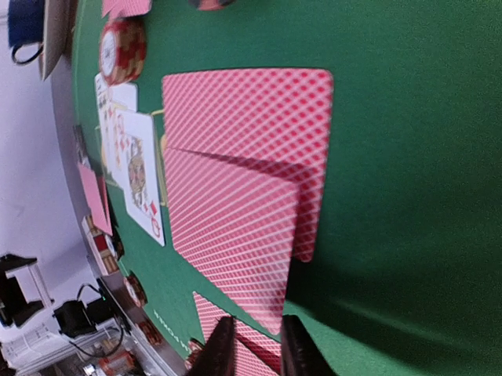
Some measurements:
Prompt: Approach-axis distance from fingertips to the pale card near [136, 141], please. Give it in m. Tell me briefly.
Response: 0.093 metres ahead.

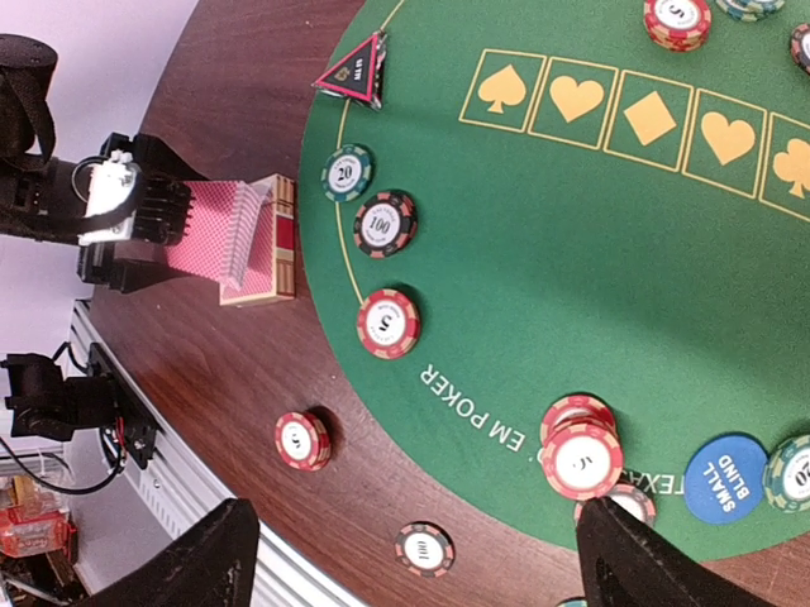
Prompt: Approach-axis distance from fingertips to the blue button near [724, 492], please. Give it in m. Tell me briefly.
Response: 0.047 metres ahead.

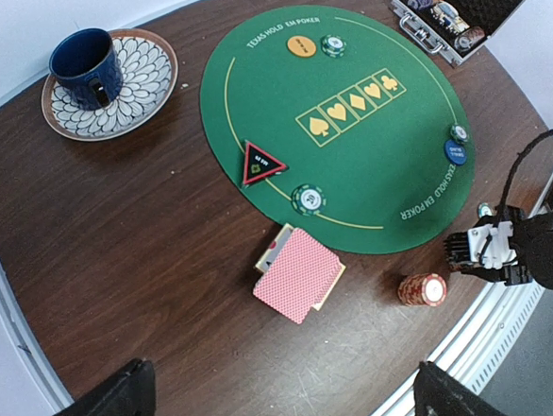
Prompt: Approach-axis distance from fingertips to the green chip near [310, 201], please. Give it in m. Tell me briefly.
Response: 0.316 metres ahead.

